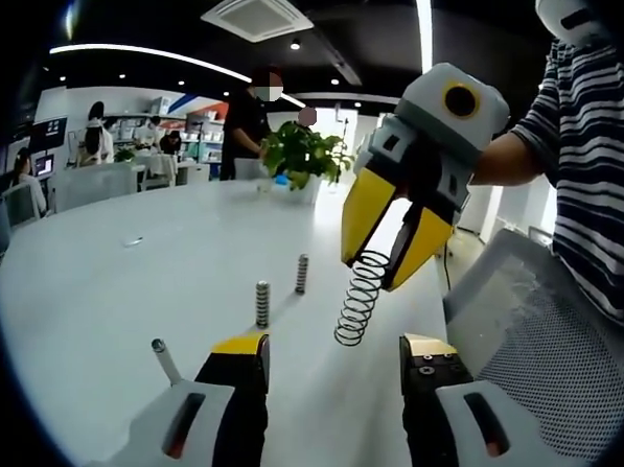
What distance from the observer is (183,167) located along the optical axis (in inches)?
99.53

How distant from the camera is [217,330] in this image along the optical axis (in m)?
0.21

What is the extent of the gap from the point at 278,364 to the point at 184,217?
0.52m

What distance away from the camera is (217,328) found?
214mm

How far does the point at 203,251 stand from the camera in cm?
38.5

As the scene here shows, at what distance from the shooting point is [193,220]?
54.1cm

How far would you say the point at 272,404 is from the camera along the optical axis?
0.459 feet

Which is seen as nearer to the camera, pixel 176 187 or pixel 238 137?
pixel 176 187

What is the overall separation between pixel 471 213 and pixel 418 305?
189.83 inches

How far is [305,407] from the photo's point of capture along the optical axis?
14.1cm

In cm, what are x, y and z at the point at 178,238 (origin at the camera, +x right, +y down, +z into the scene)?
(-29.2, 0.9, 41.8)

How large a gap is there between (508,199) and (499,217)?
42.7cm

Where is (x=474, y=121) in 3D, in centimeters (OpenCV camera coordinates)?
(11.5, -8.3, 11.3)

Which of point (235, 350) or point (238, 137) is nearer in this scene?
point (235, 350)

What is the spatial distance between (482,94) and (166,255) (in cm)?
47.8

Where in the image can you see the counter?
(98, 298)

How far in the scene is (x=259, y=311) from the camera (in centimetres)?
22.1

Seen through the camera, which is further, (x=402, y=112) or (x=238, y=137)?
(x=238, y=137)
